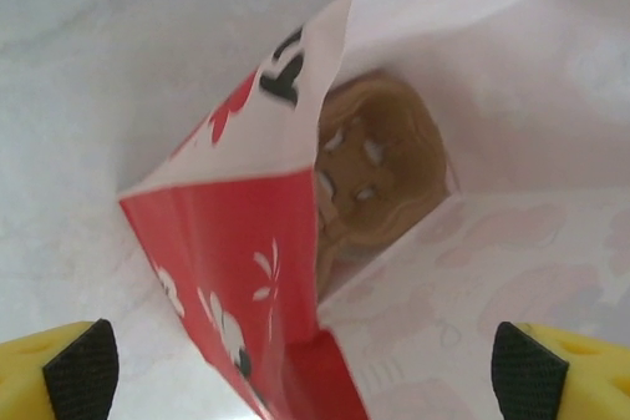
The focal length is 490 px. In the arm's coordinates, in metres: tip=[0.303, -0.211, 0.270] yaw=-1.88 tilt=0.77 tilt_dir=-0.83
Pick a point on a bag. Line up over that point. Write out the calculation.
Bag: at (570, 227)
Where the gripper would land: (134, 287)
Error right in the picture ≈ 0.188 m
Error up in the picture ≈ 0.032 m
Picture right, in the arm's axes = (cos(yaw), sin(yaw)) = (cos(-1.88), sin(-1.88)) = (-0.304, -0.953)
Picture up, in the arm's axes = (-sin(yaw), cos(yaw)) = (0.953, -0.304)
Move = error right × picture right + error up × picture up = 0.188 × (-0.304, -0.953) + 0.032 × (0.953, -0.304) = (-0.027, -0.189) m
Target = tip + move = (0.303, -0.211) + (-0.027, -0.189) = (0.276, -0.400) m
Distance to move = √((-0.027)² + (-0.189)²) = 0.191 m
Lined up already (within 0.02 m)? 0.191 ≥ 0.02, so no
